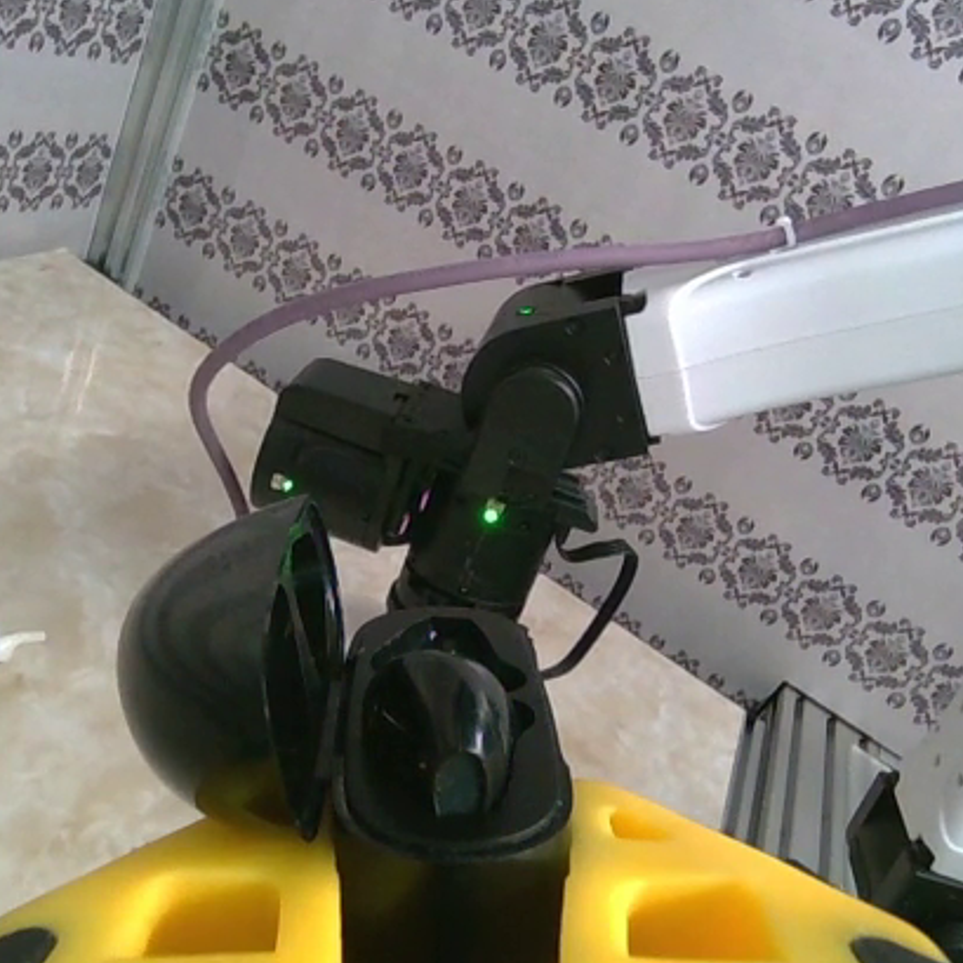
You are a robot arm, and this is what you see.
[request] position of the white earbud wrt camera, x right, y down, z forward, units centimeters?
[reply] [-21.5, 7.3, 45.5]
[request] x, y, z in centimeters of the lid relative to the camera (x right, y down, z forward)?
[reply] [-1.6, 1.3, 7.1]
